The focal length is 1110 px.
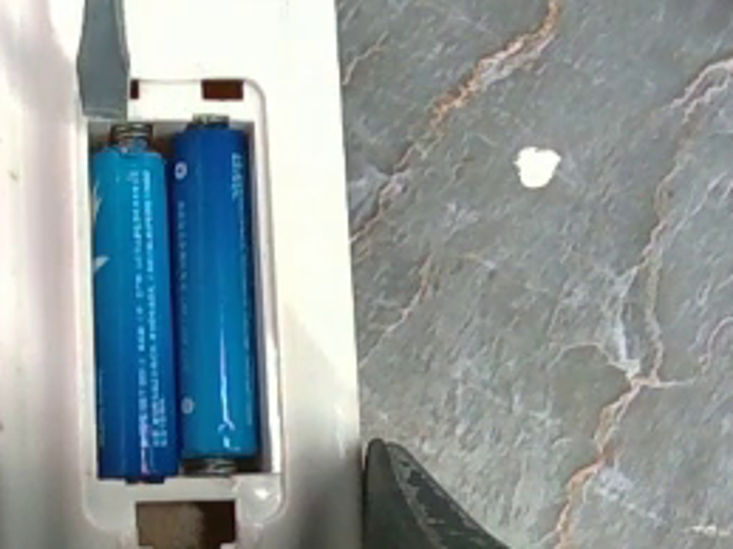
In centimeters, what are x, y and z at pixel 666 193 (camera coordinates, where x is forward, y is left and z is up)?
(18.3, -4.6, 1.2)

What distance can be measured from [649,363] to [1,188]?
0.327 ft

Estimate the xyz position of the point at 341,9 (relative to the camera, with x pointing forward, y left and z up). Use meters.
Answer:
(0.176, 0.004, 0.041)

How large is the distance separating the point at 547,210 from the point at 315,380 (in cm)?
5.2

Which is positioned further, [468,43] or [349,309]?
[468,43]

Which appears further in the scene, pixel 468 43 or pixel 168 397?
pixel 468 43

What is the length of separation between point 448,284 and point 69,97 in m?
0.063

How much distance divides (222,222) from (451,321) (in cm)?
4.2

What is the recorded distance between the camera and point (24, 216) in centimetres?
14.0

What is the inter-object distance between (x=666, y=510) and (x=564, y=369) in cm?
2.6

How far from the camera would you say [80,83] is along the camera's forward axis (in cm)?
14.2

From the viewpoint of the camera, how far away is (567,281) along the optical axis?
0.575ft

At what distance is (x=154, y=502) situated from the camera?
0.137 m

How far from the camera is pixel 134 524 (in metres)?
0.135

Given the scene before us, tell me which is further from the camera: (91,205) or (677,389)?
(677,389)

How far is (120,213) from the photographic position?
142 millimetres

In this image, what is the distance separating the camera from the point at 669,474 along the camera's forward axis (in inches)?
6.79

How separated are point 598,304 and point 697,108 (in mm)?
38

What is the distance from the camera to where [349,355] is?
14.8cm

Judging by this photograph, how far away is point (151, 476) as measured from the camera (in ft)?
0.447

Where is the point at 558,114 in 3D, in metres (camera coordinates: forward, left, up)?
(0.181, -0.029, 0.025)
